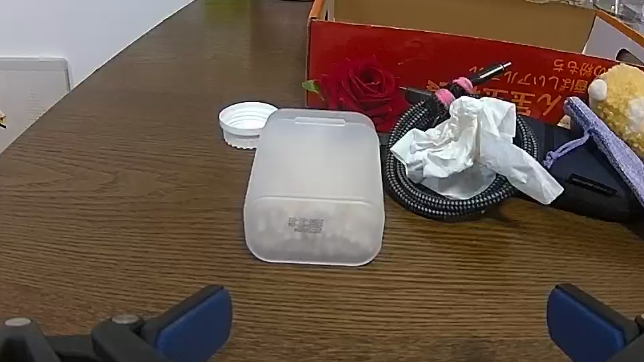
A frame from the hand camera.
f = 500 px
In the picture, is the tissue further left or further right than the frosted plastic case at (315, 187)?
right

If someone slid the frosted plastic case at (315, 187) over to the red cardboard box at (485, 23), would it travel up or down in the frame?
up

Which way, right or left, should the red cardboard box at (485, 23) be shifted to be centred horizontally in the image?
left

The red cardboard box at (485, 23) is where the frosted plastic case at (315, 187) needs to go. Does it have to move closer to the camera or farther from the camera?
farther

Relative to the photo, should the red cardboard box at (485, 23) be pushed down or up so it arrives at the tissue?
down

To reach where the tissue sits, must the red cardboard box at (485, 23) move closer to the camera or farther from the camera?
closer

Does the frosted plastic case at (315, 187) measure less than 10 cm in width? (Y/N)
Y

